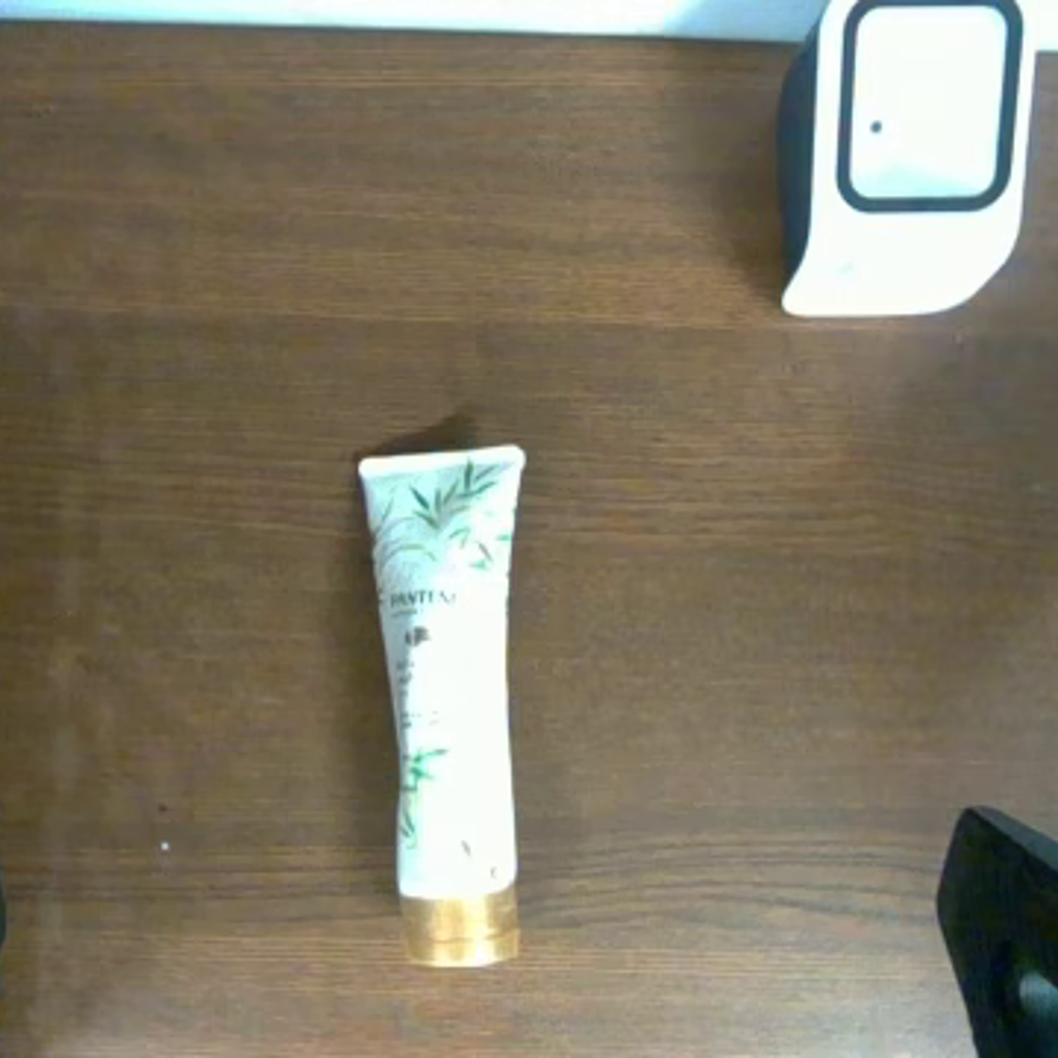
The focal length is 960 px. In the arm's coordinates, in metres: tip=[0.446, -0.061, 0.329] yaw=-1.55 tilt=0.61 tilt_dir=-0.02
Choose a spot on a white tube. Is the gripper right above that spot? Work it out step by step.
White tube: at (451, 692)
Going straight down, the gripper lands at: (459, 722)
Offset right in the picture ≈ -0.004 m
Offset up in the picture ≈ 0.012 m
Picture right, in the arm's axes = (cos(yaw), sin(yaw)) = (cos(-1.55), sin(-1.55)) = (0.021, -1.000)
Picture up, in the arm's axes = (-sin(yaw), cos(yaw)) = (1.000, 0.021)
Move = offset right · picture right + offset up · picture up = -0.004 · (0.021, -1.000) + 0.012 · (1.000, 0.021) = (0.012, 0.004) m
Goal = tip + move = (0.446, -0.061) + (0.012, 0.004) = (0.458, -0.057) m
Distance to move = √(0.012² + 0.004²) = 0.013 m
Lined up (within 0.02 m)? 0.013 < 0.02, so yes
